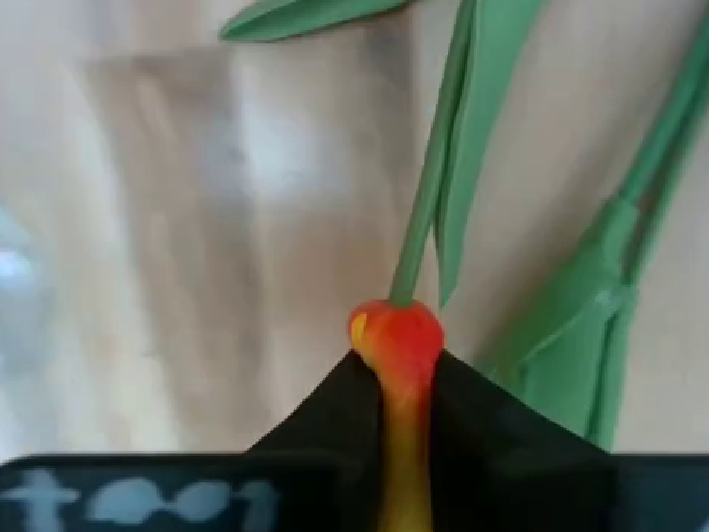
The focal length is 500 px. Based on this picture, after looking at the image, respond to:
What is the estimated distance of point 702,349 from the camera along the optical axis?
4.66 inches

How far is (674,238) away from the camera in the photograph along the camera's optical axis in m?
0.113

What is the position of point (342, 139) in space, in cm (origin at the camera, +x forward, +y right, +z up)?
(11.8, -0.3, 3.0)

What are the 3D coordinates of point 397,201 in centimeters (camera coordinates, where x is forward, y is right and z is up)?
(12.0, 1.0, 1.5)

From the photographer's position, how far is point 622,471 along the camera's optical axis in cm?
3.4

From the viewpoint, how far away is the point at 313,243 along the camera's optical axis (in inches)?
4.91

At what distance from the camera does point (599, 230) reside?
0.112m

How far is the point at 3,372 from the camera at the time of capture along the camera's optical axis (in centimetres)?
14.5

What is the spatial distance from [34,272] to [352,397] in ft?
0.361

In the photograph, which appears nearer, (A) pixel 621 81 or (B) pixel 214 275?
(A) pixel 621 81

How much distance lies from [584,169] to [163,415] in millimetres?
129

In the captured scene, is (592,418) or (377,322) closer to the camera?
(377,322)

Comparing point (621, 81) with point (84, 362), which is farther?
point (84, 362)

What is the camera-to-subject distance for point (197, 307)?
0.435 feet

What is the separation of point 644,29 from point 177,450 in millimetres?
159

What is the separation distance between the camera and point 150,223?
0.129m

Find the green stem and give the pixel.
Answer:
(435, 194)

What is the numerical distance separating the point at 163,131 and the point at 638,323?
0.126 metres
